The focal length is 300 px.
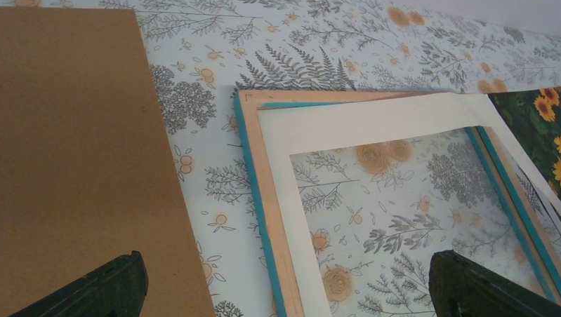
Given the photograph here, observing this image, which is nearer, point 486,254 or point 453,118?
point 486,254

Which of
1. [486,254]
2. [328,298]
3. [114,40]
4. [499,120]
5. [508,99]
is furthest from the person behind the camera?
[508,99]

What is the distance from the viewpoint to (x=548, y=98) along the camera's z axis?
1.733 ft

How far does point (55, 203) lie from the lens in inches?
8.24

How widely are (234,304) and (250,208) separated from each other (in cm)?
7.6

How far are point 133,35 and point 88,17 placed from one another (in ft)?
0.13

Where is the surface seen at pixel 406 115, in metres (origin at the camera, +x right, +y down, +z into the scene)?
(0.155, -0.053, 0.373)

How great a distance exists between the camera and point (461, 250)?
1.062ft

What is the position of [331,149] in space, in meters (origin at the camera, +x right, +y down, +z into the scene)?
(0.053, -0.009, 0.317)

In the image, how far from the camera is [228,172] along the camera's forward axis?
268 mm

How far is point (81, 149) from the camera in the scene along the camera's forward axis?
0.23m

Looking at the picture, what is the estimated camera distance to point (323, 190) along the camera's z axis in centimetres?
29.4

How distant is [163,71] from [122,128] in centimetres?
7.2

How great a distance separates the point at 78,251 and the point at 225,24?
0.857 ft

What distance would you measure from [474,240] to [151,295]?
33.1 centimetres

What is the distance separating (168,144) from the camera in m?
0.25

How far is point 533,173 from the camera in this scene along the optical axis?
424 millimetres

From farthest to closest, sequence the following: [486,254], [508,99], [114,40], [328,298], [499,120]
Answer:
[508,99] → [499,120] → [486,254] → [114,40] → [328,298]

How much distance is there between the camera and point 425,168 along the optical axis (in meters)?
0.35

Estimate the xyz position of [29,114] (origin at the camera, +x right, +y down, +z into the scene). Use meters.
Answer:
(-0.189, -0.033, 0.226)

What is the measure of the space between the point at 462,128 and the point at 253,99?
29.9 centimetres

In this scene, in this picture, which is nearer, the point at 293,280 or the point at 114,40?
the point at 293,280

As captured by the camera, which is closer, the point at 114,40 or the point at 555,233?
the point at 114,40
